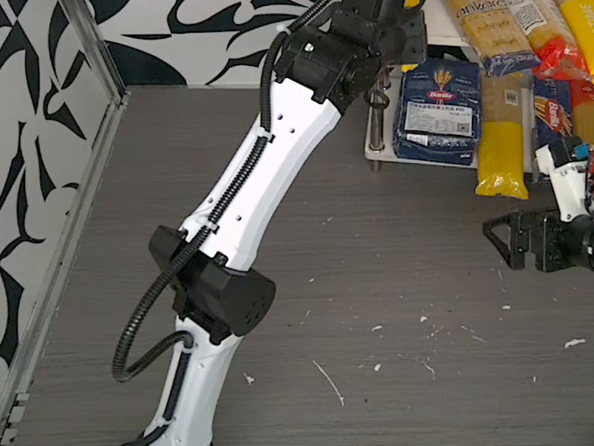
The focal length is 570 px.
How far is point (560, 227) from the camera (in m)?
0.635
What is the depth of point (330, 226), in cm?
102.1
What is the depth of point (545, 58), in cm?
75.3
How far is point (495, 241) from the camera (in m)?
0.686
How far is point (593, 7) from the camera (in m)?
0.815
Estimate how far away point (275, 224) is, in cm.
56.2
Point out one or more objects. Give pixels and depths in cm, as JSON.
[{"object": "blue Barilla pasta box", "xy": [438, 117], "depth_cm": 101.7}]
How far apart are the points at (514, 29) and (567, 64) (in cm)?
8.8
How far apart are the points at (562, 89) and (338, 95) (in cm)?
67.7
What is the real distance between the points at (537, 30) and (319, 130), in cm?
37.8
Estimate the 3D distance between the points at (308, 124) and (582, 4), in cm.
49.2
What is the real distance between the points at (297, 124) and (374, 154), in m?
0.518
